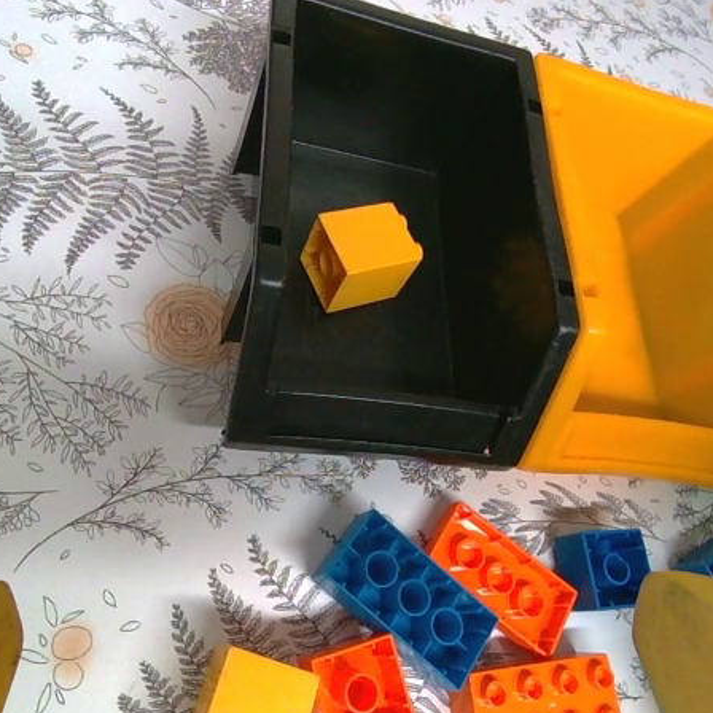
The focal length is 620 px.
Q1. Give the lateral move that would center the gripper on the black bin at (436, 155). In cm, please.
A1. right: 6.1

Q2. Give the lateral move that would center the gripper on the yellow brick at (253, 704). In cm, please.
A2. left: 2.1

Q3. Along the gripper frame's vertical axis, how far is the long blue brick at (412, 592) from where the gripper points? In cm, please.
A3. down: 10.3

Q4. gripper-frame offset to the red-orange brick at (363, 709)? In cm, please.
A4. right: 1.5; down: 12.2; forward: 7.1

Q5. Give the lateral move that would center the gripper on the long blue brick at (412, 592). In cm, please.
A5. right: 3.5

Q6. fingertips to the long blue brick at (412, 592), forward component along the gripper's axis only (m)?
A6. 0.106

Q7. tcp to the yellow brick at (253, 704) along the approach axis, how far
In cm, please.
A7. 5.9

